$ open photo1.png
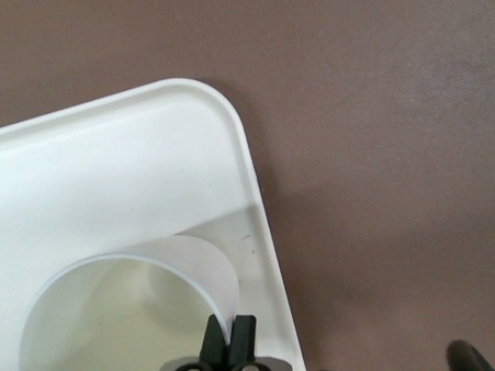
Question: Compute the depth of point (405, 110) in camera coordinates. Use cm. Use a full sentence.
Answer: Relative to the camera, point (405, 110) sits at a depth of 20.6 cm.

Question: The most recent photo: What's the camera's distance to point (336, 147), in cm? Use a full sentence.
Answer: The distance between the camera and point (336, 147) comes out to 21.2 cm.

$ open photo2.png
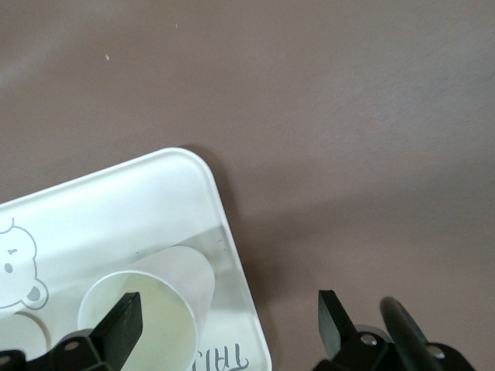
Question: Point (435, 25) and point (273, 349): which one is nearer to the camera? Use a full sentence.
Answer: Of point (435, 25) and point (273, 349), the shallower in depth is point (435, 25).

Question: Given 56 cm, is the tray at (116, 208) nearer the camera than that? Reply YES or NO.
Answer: YES

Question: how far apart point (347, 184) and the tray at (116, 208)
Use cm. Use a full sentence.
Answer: Measured point to point, point (347, 184) and the tray at (116, 208) are 19.3 cm apart.

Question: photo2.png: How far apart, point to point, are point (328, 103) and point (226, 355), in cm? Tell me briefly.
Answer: Point (328, 103) and point (226, 355) are 22.7 cm apart.

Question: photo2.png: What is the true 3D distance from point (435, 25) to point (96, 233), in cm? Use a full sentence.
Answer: The segment joining point (435, 25) and point (96, 233) has a length of 31.6 cm.

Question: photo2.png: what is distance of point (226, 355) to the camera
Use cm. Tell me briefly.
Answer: Point (226, 355) is at a depth of 25.8 cm.

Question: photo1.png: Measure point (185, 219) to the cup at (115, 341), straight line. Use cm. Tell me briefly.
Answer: From point (185, 219) to the cup at (115, 341) it is 6.6 cm.

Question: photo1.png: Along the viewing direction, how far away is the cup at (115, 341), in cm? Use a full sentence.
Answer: The cup at (115, 341) lies at roughly 19.2 cm from the camera.

